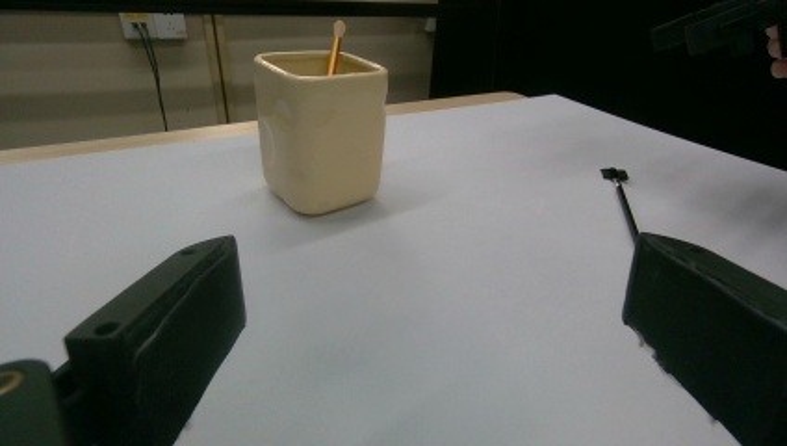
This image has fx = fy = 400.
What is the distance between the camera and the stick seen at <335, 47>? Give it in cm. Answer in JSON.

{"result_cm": 33.6}

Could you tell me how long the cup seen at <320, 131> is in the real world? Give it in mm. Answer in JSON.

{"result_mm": 138}

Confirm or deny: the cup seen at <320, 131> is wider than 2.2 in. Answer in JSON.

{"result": true}

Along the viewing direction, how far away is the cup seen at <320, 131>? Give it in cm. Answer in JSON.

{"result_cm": 28.1}

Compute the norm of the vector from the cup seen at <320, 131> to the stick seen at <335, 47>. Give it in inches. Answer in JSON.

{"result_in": 3.9}

